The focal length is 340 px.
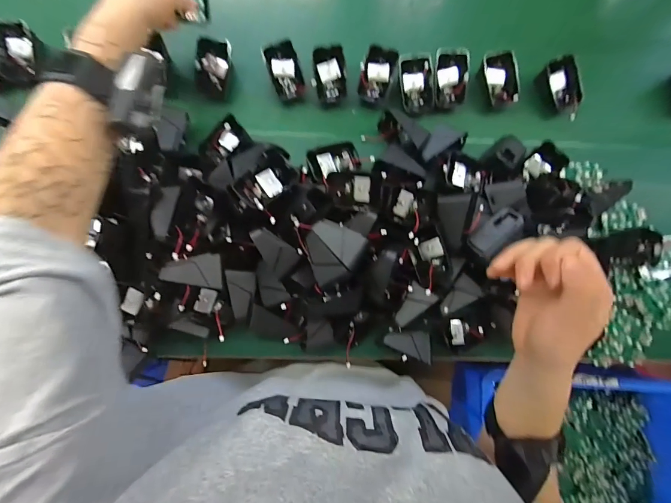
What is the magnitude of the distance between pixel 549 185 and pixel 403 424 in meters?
0.329

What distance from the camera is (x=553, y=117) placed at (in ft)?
1.625

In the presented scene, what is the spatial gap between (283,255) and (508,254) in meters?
0.230

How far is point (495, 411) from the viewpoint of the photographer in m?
0.351

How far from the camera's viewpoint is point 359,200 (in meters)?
0.412

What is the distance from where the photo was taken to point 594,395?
673 millimetres

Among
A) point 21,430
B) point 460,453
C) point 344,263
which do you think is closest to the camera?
point 21,430

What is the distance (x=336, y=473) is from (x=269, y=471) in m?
0.045

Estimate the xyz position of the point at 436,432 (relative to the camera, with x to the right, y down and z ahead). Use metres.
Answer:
(0.084, 0.150, 0.282)

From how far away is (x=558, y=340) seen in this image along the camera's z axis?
27.6 centimetres

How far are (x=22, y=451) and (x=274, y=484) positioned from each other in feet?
0.434

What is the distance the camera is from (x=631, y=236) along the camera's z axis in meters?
0.447

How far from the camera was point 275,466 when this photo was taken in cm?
23.0

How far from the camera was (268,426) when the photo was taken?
258 millimetres

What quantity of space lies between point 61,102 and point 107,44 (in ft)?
0.234

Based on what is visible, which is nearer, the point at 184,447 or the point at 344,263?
the point at 184,447

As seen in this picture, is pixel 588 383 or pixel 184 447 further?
pixel 588 383

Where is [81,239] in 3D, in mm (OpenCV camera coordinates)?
(-211, -10, 284)

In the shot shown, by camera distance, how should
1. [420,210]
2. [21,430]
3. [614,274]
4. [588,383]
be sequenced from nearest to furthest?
[21,430] < [420,210] < [614,274] < [588,383]

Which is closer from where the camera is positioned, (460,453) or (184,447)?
(184,447)

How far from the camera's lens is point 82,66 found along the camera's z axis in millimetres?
285

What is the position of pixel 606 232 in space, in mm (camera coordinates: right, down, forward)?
(373, -26, 468)

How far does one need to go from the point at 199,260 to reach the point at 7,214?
0.539 feet
